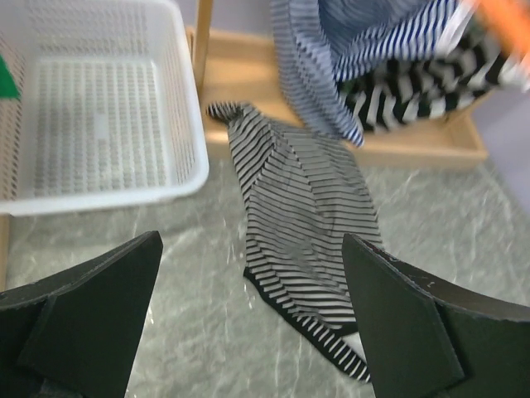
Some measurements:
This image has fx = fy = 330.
Relative to my fingers, the wooden post @ (x=201, y=37) is on my left.
The distance from the camera to the white basket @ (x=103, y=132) is 485 mm.
Moving straight along its axis, the tool tip reaches the level of the wooden post @ (x=201, y=37) after 354 mm.
The sideways correction needed to align the end effector with the white basket is 239 mm to the left.
